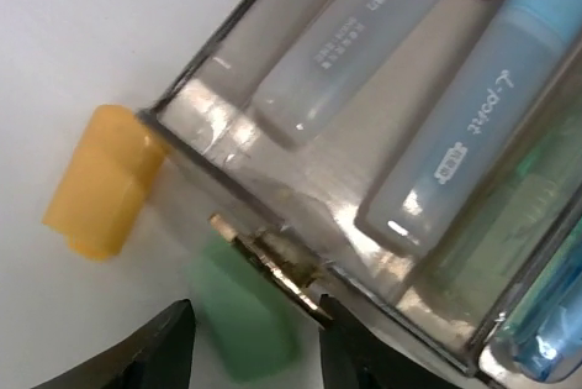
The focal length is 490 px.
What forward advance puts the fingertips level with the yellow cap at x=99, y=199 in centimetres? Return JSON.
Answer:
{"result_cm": 1.4}
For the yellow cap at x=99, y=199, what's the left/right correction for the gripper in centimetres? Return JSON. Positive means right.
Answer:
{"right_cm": -4.2}
